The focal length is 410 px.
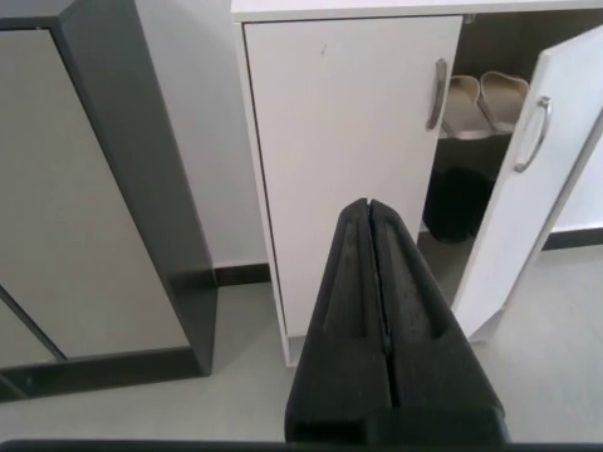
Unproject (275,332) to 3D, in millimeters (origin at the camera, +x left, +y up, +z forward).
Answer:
(55, -238, 926)

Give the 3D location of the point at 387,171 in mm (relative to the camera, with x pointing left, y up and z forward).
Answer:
(-114, 72, 538)

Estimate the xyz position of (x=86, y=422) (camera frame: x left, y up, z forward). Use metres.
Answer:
(0.409, -0.376, 0.813)

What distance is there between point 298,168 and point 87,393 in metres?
0.67

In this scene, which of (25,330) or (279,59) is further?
(25,330)

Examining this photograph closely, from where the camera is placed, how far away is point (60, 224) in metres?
0.55

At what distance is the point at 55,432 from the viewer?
804mm

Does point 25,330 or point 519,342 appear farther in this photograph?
point 519,342

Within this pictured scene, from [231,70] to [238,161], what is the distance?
0.17 meters

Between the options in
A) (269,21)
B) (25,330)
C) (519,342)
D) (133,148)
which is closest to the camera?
(269,21)

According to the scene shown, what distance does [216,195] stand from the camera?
84.9 cm

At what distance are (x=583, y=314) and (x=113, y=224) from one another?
99.6cm

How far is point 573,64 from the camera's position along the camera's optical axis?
15.74 inches

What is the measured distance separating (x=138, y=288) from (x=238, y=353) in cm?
32.3

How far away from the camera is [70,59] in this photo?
1.368 ft

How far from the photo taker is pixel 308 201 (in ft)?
1.84

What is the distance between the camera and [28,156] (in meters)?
0.48

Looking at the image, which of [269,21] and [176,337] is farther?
[176,337]

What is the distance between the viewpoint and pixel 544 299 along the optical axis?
3.084 feet

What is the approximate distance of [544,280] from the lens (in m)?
0.97

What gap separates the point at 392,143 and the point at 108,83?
34.1cm

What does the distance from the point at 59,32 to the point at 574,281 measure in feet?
3.65

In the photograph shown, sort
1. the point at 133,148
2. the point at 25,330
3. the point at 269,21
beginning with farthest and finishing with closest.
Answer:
the point at 25,330
the point at 133,148
the point at 269,21
